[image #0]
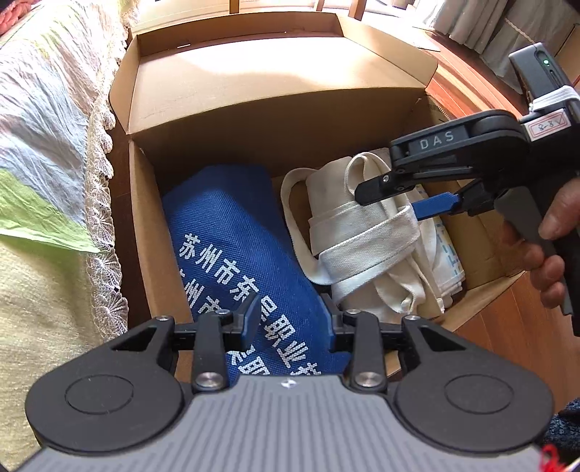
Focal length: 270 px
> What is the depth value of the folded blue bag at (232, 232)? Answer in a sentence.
Its depth is about 0.181 meters.
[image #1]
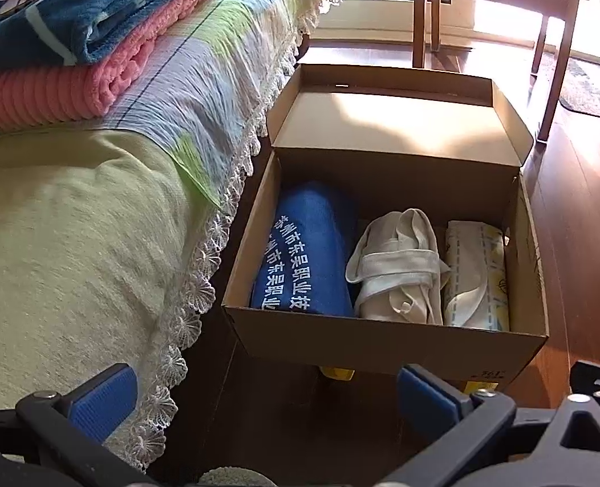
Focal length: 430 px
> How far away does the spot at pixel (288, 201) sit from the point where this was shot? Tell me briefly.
Somewhere near 0.502 meters.
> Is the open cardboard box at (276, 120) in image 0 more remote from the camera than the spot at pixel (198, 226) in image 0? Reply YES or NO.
YES
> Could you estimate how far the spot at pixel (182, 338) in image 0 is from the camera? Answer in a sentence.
The depth is 0.089 meters.
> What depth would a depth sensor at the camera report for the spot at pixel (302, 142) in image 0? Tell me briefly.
Depth: 0.262 meters.
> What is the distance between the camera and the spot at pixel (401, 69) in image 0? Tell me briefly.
0.278 meters from the camera.
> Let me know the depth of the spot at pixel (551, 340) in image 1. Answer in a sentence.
I'd estimate 0.619 meters.
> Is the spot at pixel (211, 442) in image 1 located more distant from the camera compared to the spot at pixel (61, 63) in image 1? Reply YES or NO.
YES
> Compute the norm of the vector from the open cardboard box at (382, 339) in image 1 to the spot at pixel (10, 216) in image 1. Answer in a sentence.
My estimate is 0.371 meters.
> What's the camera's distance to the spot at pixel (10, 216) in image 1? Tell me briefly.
0.337 meters.
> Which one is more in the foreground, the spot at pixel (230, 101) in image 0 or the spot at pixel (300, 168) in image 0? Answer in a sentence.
The spot at pixel (230, 101) in image 0 is in front.
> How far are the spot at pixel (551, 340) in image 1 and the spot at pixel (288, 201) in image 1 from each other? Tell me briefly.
Approximately 0.496 meters.
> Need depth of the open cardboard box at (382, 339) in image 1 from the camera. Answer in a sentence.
It's roughly 0.392 meters from the lens.
